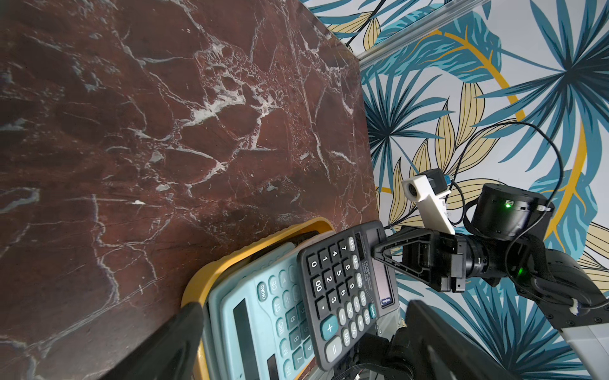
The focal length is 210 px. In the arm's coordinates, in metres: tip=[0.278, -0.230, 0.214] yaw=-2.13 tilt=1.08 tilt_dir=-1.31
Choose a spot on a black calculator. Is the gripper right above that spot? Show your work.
Black calculator: pixel (350, 287)
Going straight down, the gripper lands at: (148, 274)
Error right in the image ≈ 0.164 m
Error up in the image ≈ -0.020 m
Image right, in the arm's axes = (cos(yaw), sin(yaw)) = (cos(-2.13), sin(-2.13)) = (-0.531, -0.848)
Image up, in the arm's axes = (-sin(yaw), cos(yaw)) = (0.848, -0.531)
Move = error right · image right + error up · image up = 0.164 · (-0.531, -0.848) + (-0.020) · (0.848, -0.531) = (-0.104, -0.128) m
New position = tip + move = (0.278, -0.230) + (-0.104, -0.128) = (0.174, -0.358) m
Distance to move = √((-0.104)² + (-0.128)²) = 0.165 m
Lined up (within 0.02 m)? 0.165 ≥ 0.02, so no
